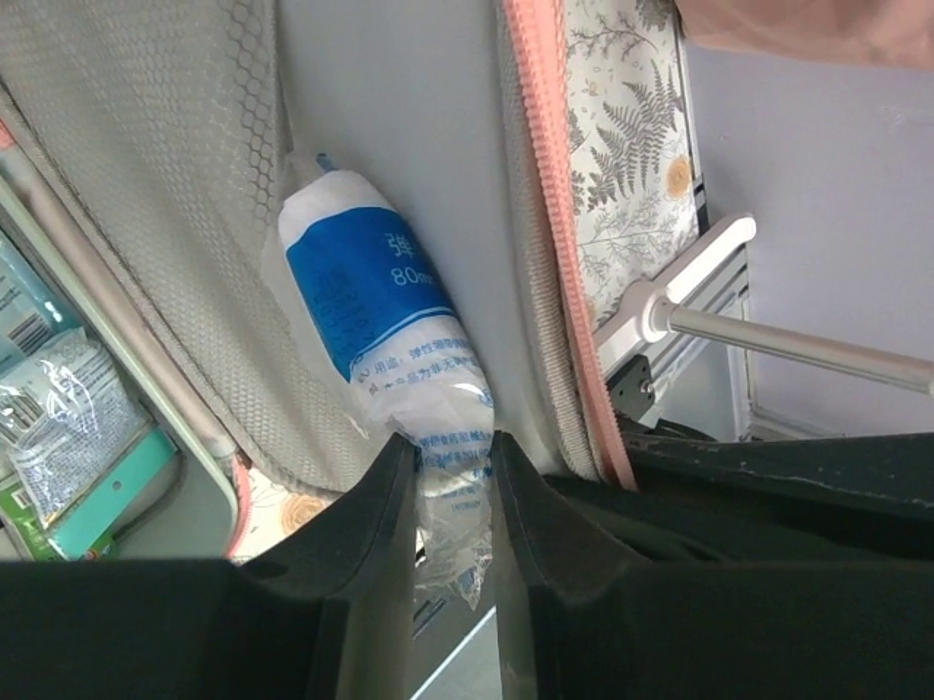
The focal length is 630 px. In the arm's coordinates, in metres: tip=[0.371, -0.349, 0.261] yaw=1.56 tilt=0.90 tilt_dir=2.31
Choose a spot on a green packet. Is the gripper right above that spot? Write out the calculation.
Green packet: pixel (13, 503)
Spot straight below the gripper: (204, 318)
Error right in the image: about -0.073 m
Error up in the image: about -0.088 m
Image right, in the arm's axes = (cos(yaw), sin(yaw)) = (cos(1.56), sin(1.56)) = (0.011, 1.000)
Image up, in the arm's axes = (-sin(yaw), cos(yaw)) = (-1.000, 0.011)
Move = error right * image right + error up * image up = -0.073 * (0.011, 1.000) + (-0.088) * (-1.000, 0.011) = (0.087, -0.074) m
New position = tip + move = (0.371, -0.349) + (0.087, -0.074) = (0.458, -0.423) m
Length of the move = sqrt(0.087^2 + (-0.074)^2) = 0.114 m
Lined up (within 0.02 m)? 0.114 >= 0.02, so no
